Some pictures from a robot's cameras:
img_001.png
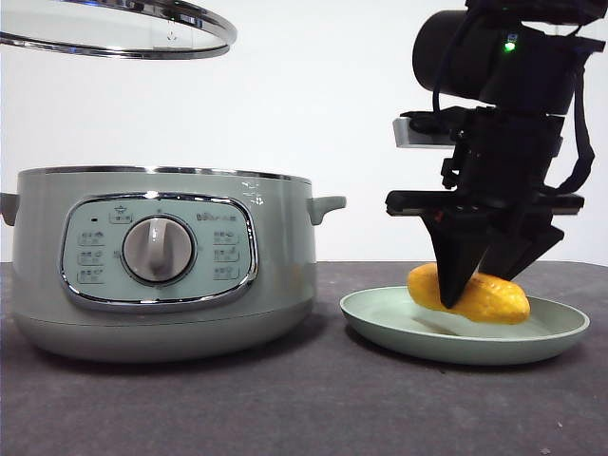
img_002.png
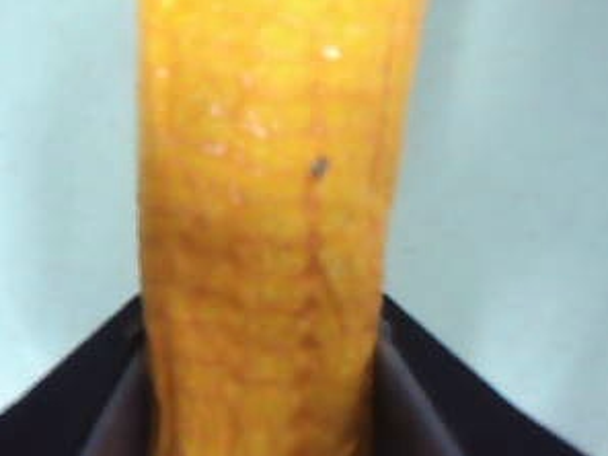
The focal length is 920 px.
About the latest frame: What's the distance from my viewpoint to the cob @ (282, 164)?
9.6cm
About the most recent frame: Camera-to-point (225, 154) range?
9.6cm
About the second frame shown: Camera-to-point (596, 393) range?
17.2cm
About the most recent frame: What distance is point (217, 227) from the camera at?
9.9cm
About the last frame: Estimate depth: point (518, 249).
17.0cm
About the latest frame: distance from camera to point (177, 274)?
10.3cm
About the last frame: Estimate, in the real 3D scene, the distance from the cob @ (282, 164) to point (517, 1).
8.7cm
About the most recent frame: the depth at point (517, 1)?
16.5cm
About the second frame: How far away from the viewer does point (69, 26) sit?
15.9cm
